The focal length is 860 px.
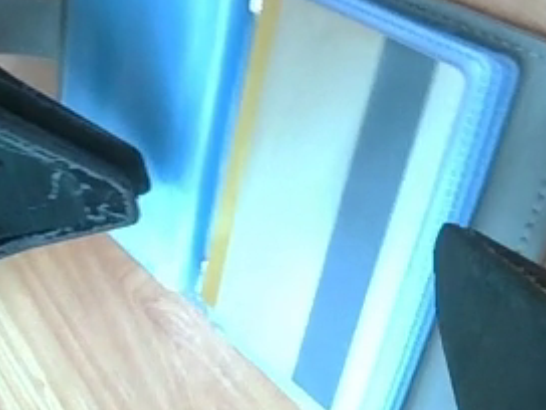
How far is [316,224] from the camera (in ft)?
0.625

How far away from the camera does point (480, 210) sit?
0.543 ft

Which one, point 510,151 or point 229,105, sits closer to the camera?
point 510,151

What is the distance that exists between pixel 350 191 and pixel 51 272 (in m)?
0.159

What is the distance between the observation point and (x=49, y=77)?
28.0 cm

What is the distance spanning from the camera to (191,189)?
218mm

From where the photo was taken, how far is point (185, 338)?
25.6 centimetres

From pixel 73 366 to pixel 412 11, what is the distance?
7.68 inches

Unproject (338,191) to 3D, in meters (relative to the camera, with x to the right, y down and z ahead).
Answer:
(0.013, -0.003, 0.184)

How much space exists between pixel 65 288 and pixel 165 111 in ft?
0.355

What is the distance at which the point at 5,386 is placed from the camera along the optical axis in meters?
0.353

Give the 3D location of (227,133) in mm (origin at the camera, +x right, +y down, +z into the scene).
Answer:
(-11, -17, 206)

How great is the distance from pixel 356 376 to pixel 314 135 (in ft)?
0.174

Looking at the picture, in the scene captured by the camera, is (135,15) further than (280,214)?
Yes

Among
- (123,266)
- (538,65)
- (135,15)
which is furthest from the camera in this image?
(123,266)

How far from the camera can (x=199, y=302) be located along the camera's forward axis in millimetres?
231

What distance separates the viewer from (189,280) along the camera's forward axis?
0.230 m

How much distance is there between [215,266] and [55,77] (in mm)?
101

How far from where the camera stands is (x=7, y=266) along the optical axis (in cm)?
33.2

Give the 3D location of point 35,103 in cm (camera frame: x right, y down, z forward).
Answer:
(-6.0, -2.5, 21.1)

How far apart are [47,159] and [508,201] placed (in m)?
0.104

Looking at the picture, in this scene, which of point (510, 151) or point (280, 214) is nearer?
point (510, 151)

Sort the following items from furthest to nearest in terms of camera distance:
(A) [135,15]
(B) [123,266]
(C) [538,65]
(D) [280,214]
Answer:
(B) [123,266]
(A) [135,15]
(D) [280,214]
(C) [538,65]
